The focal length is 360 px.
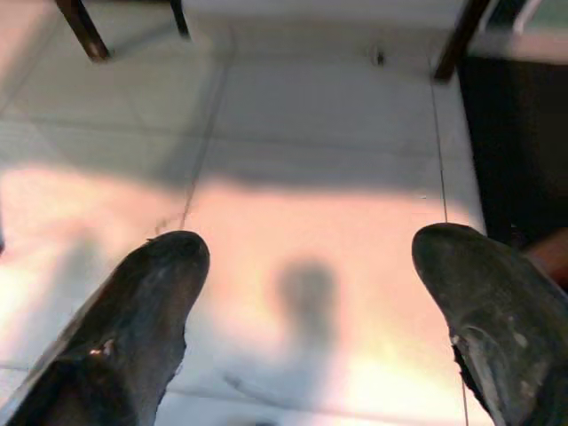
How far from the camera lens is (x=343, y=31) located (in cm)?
87.2

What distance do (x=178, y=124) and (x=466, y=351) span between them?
0.800 m

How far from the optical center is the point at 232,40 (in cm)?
91.6

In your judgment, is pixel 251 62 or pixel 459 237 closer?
pixel 459 237

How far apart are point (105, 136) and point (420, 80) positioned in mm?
735

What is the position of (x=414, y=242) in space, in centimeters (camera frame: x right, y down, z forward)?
(3.7, 1.1, 10.3)

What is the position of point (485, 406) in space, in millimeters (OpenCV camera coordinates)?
(41, 41, 73)

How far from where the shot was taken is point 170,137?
0.792m

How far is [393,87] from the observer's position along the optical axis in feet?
2.743

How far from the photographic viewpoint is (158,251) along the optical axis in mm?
78

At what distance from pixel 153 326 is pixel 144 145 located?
788mm

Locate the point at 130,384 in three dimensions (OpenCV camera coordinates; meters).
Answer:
(-0.027, 0.032, 0.064)

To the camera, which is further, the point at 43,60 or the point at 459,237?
the point at 43,60

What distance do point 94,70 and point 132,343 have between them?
972 mm

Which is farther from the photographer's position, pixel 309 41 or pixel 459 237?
pixel 309 41

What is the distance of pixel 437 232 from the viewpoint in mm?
92

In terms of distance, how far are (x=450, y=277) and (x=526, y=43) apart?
1.078m

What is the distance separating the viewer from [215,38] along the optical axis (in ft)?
3.009

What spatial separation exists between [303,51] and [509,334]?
3.037 feet

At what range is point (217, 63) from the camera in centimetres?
87.0

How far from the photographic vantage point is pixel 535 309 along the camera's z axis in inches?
2.41
